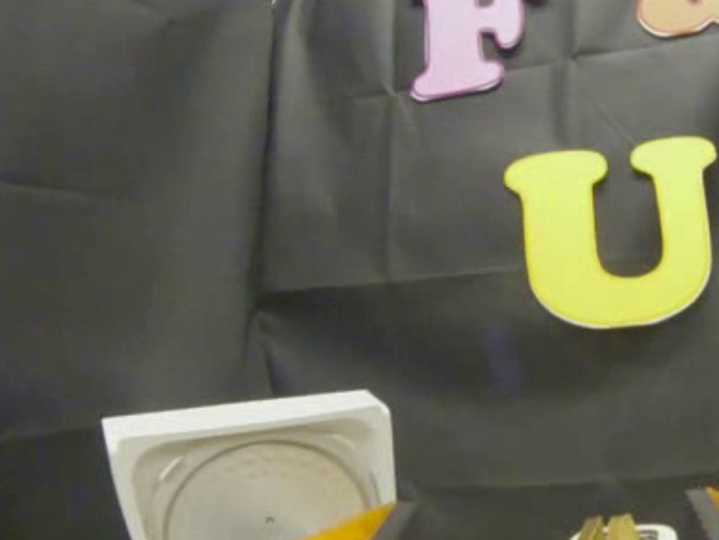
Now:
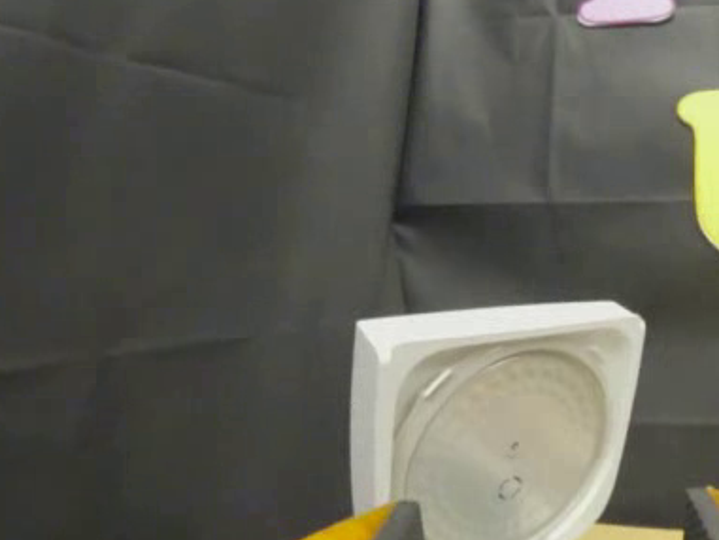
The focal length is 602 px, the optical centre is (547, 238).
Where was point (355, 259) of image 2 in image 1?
[217, 348]
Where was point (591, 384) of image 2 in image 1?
[340, 471]
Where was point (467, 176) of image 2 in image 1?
[315, 261]
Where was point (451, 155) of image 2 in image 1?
[301, 242]
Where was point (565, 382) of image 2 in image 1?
[310, 470]
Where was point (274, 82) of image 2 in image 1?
[123, 185]
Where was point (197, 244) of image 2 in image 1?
[63, 342]
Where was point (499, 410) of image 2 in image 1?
[244, 495]
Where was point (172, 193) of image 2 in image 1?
[36, 298]
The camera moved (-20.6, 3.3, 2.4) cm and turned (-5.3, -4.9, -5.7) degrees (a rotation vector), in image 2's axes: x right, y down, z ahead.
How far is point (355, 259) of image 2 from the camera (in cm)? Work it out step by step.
Same point in image 1: (217, 348)
Lens distortion: too large to triangulate
Depth ≈ 107.5 cm
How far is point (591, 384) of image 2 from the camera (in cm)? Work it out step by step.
Same point in image 1: (340, 471)
Lens distortion: too large to triangulate
Depth ≈ 50.7 cm
